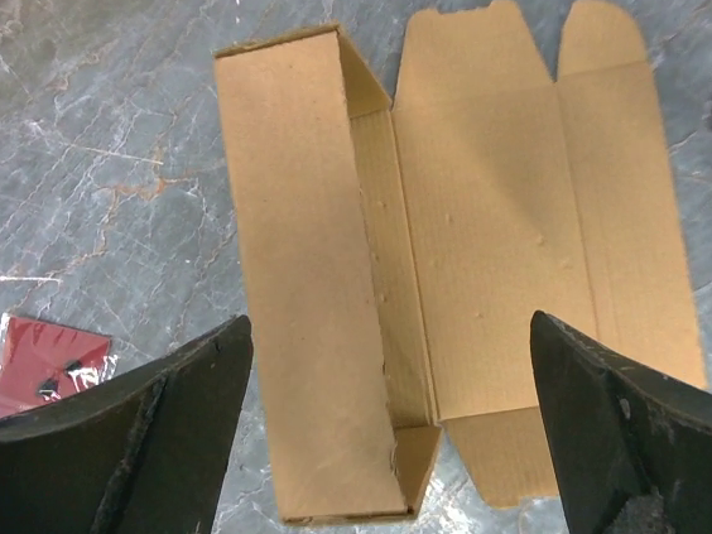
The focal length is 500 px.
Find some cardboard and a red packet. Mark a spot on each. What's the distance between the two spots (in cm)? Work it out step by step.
Cardboard: at (409, 229), depth ≈ 26.8 cm
Red packet: at (44, 361), depth ≈ 27.5 cm
Gap in the image plane ≈ 21.8 cm
Depth gap = 27.5 − 26.8 = 0.7 cm
Distance = √(gap in the image plane² + depth gap²) = √(21.8² + 0.7²) = 21.8 cm
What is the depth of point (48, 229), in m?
0.281
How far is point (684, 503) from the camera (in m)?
0.070
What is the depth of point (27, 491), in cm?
5.9
